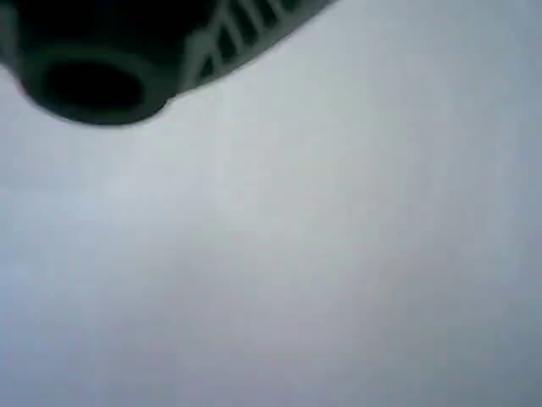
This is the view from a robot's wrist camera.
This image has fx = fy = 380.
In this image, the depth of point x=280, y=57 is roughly 18.6 cm.
